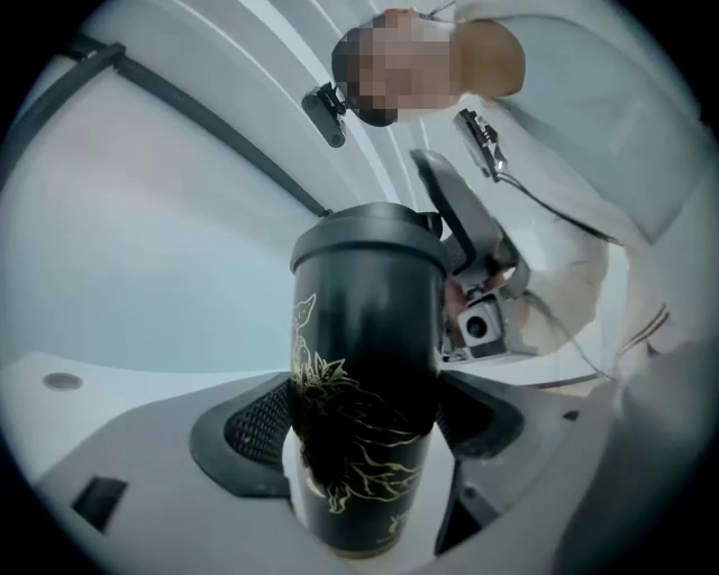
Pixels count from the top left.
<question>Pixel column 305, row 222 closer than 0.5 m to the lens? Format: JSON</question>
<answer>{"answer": false}</answer>
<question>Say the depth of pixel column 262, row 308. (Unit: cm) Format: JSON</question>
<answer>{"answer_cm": 81.7}</answer>
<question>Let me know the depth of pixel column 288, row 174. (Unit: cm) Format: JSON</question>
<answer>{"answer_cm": 91.9}</answer>
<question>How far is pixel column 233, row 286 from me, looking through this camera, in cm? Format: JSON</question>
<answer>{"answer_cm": 67.7}</answer>
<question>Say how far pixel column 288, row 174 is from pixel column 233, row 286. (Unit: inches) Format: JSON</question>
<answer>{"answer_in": 30.4}</answer>
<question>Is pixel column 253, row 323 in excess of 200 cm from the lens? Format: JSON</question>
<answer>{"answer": false}</answer>
